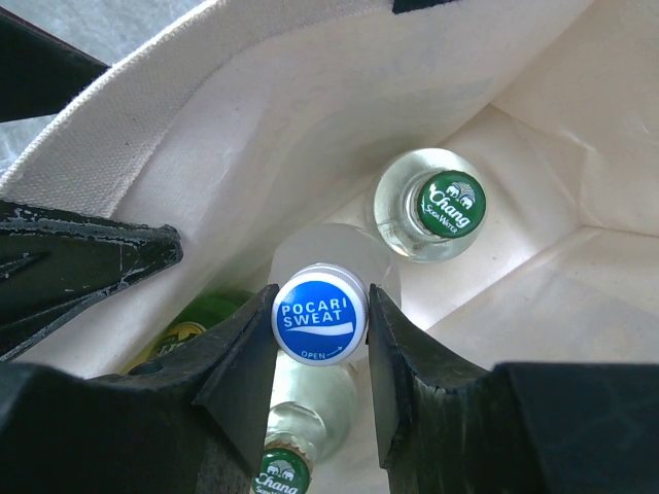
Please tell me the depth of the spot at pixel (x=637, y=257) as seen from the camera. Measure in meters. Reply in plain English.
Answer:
Roughly 0.225 meters.
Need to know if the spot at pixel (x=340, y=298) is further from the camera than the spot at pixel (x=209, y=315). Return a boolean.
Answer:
false
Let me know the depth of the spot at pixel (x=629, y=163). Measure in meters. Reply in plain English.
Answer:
0.216 meters or so.
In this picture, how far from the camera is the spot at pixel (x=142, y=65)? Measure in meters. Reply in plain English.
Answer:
I'd say 0.082 meters.
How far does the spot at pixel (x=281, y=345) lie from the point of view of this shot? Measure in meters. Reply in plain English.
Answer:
It's roughly 0.125 meters from the lens.
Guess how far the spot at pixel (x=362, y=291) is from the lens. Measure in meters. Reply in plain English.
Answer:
I'd say 0.128 meters.
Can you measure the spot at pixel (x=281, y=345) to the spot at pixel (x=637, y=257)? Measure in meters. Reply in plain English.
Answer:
0.213 meters or so.
